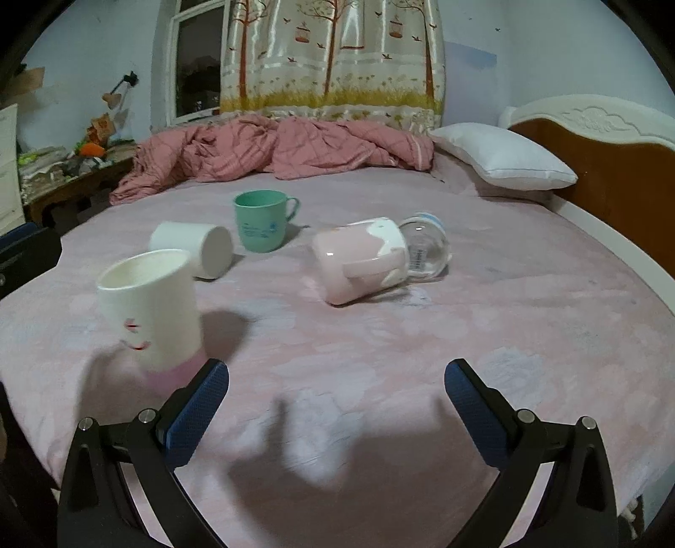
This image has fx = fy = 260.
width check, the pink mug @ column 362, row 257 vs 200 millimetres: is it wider No
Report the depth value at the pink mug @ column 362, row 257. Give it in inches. 10.1 inches
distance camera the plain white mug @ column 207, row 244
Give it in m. 0.300 metres
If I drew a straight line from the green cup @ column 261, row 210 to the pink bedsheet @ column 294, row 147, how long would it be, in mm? 799 millimetres
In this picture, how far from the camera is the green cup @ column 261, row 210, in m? 0.371 metres
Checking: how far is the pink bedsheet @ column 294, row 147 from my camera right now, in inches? 39.5 inches
